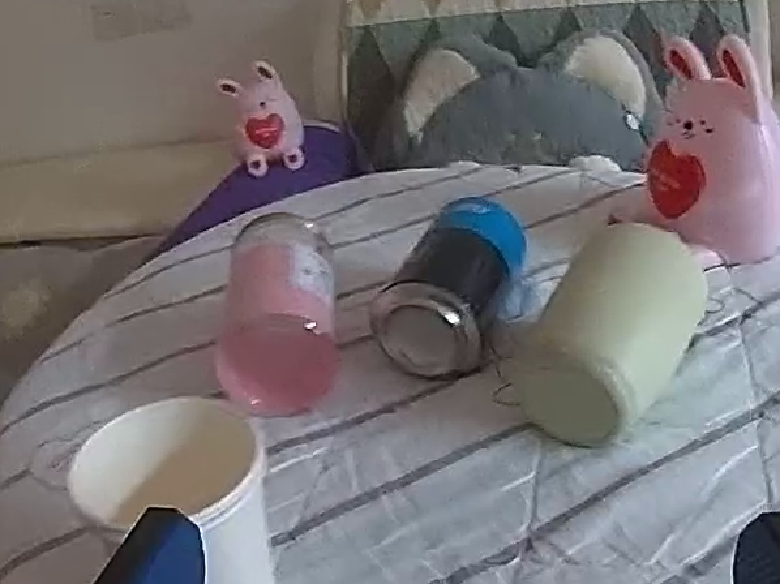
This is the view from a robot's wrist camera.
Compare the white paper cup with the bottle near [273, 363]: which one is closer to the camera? The white paper cup
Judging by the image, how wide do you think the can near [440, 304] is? ~5.8 centimeters
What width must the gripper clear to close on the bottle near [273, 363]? ~5.9 centimeters
